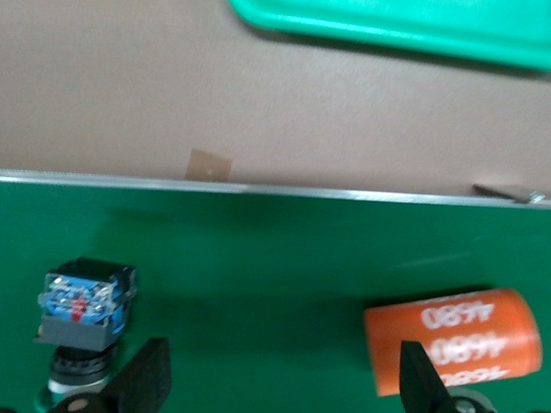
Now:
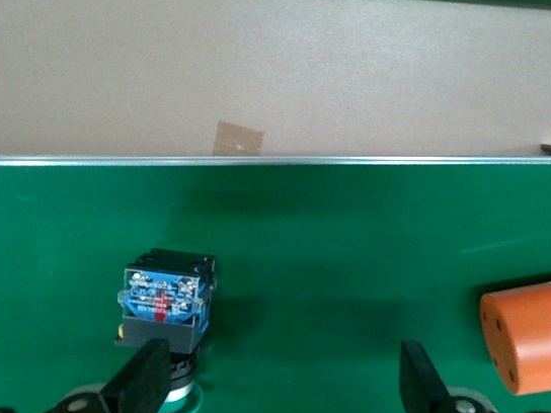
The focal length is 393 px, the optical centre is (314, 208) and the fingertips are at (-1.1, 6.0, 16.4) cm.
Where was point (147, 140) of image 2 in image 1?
[126, 160]
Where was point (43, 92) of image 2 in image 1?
[32, 113]
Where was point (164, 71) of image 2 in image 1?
[146, 101]
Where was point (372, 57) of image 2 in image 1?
[329, 101]
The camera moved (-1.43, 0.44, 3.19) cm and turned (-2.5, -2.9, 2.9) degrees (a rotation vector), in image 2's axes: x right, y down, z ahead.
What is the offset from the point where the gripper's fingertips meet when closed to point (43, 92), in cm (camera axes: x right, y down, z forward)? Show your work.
Same point in image 1: (32, 113)
Lens distortion: small
Without the rotation = (32, 113) rotated by (2.5, 2.9, -2.9) degrees = (54, 112)
Parallax in y = 112 - 92 = 20 px
Pixels from centre = 112 - 208 = -96 px
Depth = (focal length × move down - pixels from centre × move ahead) / parallax = (393 × 0.44 - (-96) × 3.19) / 20 = (172.92 - (-306.24)) / 20 = 479.16 / 20 = 24.0 cm
Right of the camera ≈ -16.8 cm
Down from the camera ≈ -7.1 cm
Offset = (right, down, depth) - fingertips = (-16.8, -7.1, 24.0) - (-1.1, 6.0, 16.4) = (-15.7, -13.1, 7.6) cm
Between the fingers? no
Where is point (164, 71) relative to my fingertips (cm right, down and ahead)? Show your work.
Same point in image 1: (146, 101)
Lens distortion: small
Without the rotation = (146, 101) rotated by (2.5, 2.9, -2.9) degrees = (162, 93)
Parallax in y = 93 - 71 = 22 px
Pixels from centre = 93 - 208 = -115 px
Depth = (focal length × move down - pixels from centre × move ahead) / parallax = (393 × 0.44 - (-115) × 3.19) / 22 = (172.92 - (-366.85)) / 22 = 539.77 / 22 = 24.5 cm
Right of the camera = (x - centre x) × depth / focal length = (164 - 314) × 24.5 / 393 = -9.4 cm
Down from the camera = (y - centre y) × depth / focal length = (71 - 208) × 24.5 / 393 = -8.5 cm
Offset = (right, down, depth) - fingertips = (-9.4, -8.5, 24.5) - (-1.1, 6.0, 16.4) = (-8.3, -14.5, 8.1) cm
Between the fingers? no
